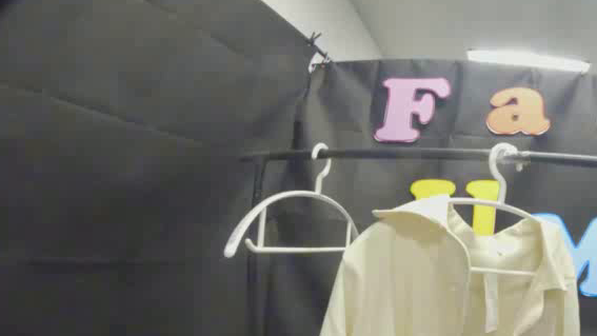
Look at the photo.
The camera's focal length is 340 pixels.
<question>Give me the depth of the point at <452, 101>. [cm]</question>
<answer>It's about 124.8 centimetres away.</answer>
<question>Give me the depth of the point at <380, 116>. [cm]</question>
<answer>The depth is 140.4 centimetres.</answer>
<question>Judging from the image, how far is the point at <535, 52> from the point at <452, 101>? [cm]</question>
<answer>It comes to 194.9 centimetres.</answer>
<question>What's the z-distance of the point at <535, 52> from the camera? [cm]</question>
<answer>Close to 229.2 centimetres.</answer>
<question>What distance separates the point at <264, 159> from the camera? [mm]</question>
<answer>Around 693 millimetres.</answer>
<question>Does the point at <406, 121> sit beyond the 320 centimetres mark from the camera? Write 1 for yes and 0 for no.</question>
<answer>0</answer>
